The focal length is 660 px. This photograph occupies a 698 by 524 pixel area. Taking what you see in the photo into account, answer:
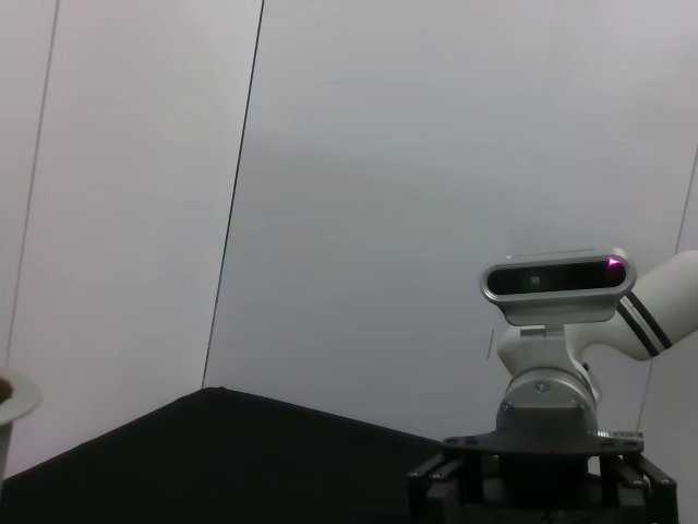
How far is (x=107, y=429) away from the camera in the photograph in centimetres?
71.8

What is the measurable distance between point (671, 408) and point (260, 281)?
1.872ft

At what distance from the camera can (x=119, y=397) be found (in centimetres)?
72.3

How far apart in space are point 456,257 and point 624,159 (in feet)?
0.81

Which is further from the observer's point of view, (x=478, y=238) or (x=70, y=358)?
(x=478, y=238)

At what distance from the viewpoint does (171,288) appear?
0.78 meters

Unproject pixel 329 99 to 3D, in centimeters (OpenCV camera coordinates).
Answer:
(-1.6, -22.3, 90.0)

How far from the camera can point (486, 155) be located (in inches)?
34.95

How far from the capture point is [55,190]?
563 mm

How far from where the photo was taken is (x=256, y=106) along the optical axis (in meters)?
0.91

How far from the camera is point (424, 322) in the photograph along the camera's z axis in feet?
2.97

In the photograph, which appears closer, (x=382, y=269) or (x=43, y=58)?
(x=43, y=58)

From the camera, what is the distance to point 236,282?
3.022 ft

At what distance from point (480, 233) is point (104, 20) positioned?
0.53 m

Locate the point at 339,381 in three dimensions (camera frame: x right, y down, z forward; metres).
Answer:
(-0.003, 0.161, 0.916)

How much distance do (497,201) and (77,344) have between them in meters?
0.55

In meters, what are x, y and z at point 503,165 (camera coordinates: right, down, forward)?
(0.215, -0.132, 0.886)

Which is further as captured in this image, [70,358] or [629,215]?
[629,215]

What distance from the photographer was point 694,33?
858mm

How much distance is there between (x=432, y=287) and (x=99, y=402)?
1.455 ft

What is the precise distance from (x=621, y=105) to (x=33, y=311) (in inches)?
28.90
